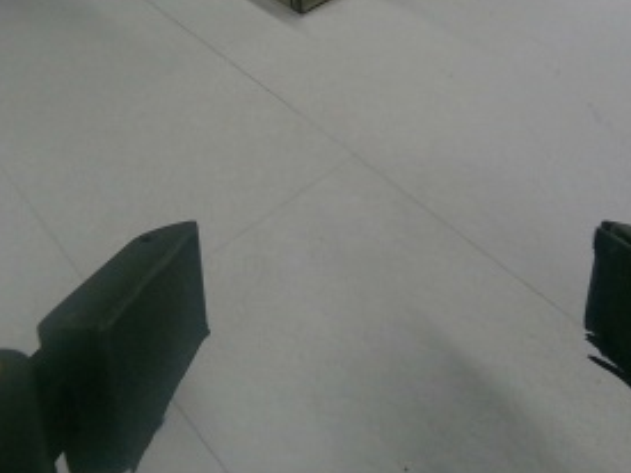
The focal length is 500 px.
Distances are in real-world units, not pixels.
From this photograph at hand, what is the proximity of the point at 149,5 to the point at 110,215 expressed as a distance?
0.406 feet

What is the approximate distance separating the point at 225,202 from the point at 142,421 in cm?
9.9

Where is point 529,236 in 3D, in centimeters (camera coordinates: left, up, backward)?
(-6.8, 0.0, -15.3)

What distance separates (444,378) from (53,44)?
20.9 cm

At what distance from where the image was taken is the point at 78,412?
67 millimetres

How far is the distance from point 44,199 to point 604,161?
0.193 metres

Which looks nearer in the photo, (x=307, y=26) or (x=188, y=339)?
(x=188, y=339)

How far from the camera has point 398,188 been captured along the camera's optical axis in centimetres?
16.6

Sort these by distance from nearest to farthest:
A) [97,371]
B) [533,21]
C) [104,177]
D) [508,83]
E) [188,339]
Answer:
[97,371] → [188,339] → [104,177] → [508,83] → [533,21]

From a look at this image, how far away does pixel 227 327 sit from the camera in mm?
140

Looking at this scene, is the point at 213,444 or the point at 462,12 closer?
the point at 213,444

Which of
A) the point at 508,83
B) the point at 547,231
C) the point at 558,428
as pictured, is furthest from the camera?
the point at 508,83

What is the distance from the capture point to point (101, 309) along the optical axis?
0.220 feet

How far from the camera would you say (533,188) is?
0.539 ft

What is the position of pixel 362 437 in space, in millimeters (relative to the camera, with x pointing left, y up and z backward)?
(-12, -49, -122)

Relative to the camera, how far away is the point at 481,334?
0.136m

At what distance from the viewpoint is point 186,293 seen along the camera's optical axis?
8.9 cm

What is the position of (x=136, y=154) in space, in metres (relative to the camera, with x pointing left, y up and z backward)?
(0.063, 0.029, -0.180)

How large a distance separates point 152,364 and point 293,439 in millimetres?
57

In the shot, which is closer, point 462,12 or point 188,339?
point 188,339

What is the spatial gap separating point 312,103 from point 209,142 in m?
0.042

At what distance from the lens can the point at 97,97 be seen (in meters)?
0.198

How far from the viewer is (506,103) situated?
189mm
